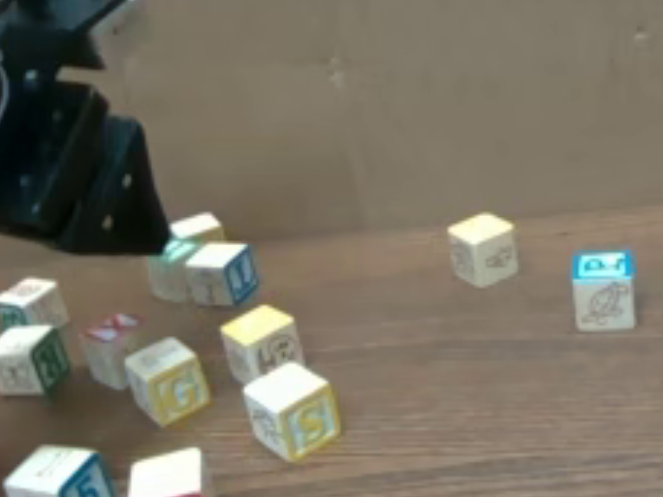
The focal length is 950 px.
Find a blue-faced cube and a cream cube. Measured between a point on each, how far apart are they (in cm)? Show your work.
Blue-faced cube: at (603, 268), depth ≈ 48.0 cm
Cream cube: at (295, 411), depth ≈ 42.5 cm
Gap in the image plane ≈ 16.5 cm
Depth gap = 48.0 − 42.5 = 5.5 cm
Distance = √(gap in the image plane² + depth gap²) = √(16.5² + 5.5²) = 17.4 cm
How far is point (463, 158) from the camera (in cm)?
62.6
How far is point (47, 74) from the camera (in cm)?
40.4
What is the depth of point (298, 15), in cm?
60.5
